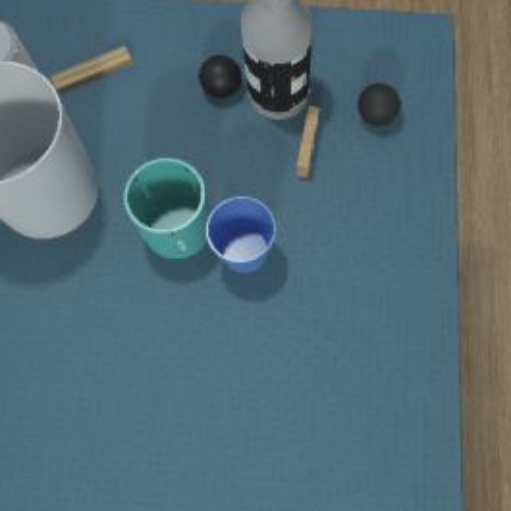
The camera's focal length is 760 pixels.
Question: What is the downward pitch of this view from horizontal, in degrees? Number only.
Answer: 73

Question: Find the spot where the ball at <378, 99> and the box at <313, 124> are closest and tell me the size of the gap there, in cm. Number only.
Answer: 3.8

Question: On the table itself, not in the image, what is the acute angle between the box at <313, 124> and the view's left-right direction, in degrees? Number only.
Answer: 79

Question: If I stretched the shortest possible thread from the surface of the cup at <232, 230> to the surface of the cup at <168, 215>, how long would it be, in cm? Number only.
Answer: 0.5

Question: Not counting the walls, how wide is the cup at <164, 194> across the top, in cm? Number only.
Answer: 6.3

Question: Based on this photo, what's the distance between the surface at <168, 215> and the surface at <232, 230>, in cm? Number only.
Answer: 6.4

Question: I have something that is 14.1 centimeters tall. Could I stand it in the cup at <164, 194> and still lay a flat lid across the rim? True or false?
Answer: false

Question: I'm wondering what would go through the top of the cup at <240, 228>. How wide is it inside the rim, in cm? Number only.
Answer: 5.7

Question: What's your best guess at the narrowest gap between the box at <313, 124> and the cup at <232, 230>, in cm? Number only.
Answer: 6.6

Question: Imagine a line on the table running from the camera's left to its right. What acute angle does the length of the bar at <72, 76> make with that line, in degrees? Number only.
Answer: 26

